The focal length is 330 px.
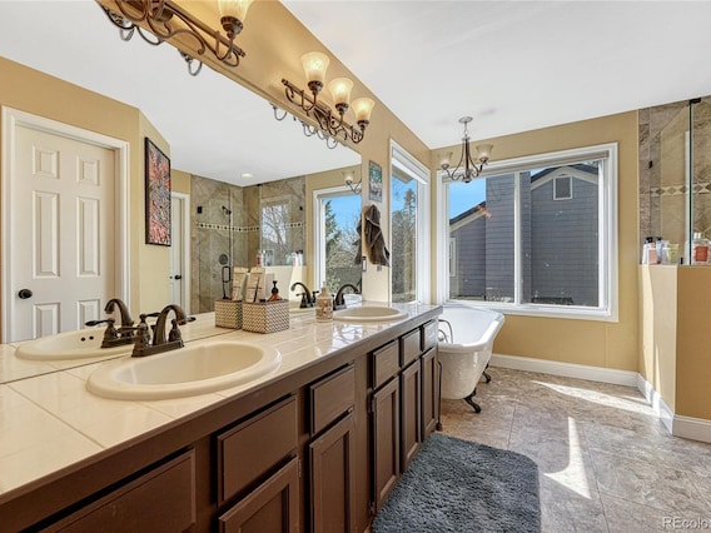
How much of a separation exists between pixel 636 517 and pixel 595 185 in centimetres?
288

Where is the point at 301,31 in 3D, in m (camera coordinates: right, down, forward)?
(-0.32, -1.35, 1.88)

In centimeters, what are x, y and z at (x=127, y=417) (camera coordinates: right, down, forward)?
(-45, 29, 62)

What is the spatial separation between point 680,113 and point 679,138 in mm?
236

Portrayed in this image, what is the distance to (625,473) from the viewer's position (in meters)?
1.86

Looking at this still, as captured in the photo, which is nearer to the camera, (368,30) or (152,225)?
(152,225)

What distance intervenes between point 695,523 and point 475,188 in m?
3.17

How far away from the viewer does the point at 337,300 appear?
216 cm

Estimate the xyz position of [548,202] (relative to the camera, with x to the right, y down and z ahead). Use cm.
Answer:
(204, -68, 355)

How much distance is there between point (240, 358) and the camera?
3.66 feet

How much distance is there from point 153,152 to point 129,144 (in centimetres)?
10

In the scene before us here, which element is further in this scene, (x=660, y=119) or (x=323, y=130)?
(x=660, y=119)

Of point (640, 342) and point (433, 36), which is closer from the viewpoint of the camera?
point (433, 36)

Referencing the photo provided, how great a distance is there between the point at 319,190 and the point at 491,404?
2177 mm

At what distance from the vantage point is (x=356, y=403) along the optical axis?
1.31 m

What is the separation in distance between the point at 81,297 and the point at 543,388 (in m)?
3.44

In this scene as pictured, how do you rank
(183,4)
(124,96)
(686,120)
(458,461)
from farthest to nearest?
(686,120)
(458,461)
(183,4)
(124,96)

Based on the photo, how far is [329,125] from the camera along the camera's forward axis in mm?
2027

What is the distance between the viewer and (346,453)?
1.20 meters

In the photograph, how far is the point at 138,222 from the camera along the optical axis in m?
1.14

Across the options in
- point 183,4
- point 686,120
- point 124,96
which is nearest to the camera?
point 124,96

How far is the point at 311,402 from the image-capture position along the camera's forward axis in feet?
3.34

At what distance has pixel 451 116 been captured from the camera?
10.2 feet
